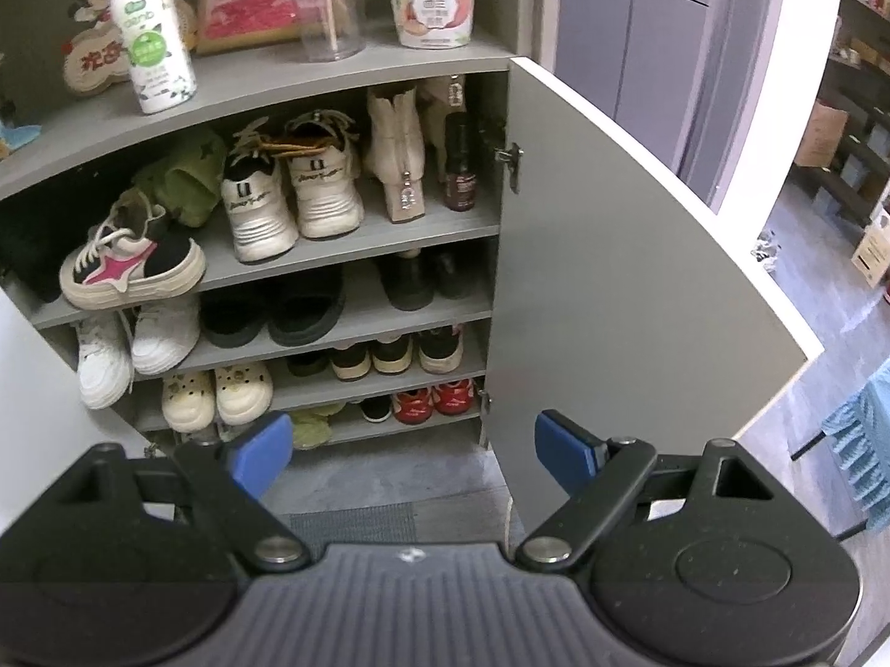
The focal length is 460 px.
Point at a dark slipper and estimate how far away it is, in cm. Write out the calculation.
Location: (305, 301)
Edges: (269, 311), (344, 302)
Span in pixels = √((344 - 269)² + (311 - 302)²) = 76 px
Real span ≈ 11.6 cm
Distance = focal length × real span / span in pixels = 460 × 11.6 / 76 = 70.2 cm
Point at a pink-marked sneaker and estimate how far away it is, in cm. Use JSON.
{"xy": [134, 261], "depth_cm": 49.4}
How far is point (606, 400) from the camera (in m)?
0.406
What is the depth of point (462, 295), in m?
0.711
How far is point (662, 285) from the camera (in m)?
0.281
